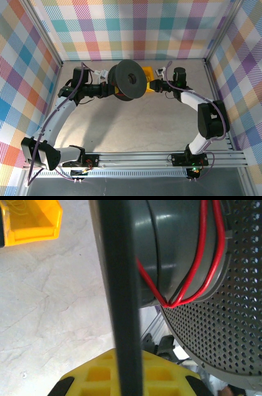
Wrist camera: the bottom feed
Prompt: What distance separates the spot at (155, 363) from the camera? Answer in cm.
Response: 7.3 cm

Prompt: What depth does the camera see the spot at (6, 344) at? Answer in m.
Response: 0.277 m

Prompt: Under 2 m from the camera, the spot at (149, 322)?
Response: Yes

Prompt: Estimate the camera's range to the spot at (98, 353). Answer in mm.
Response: 440 mm

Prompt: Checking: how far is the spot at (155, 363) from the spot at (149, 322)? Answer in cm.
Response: 65.3 cm

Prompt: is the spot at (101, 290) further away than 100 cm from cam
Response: No

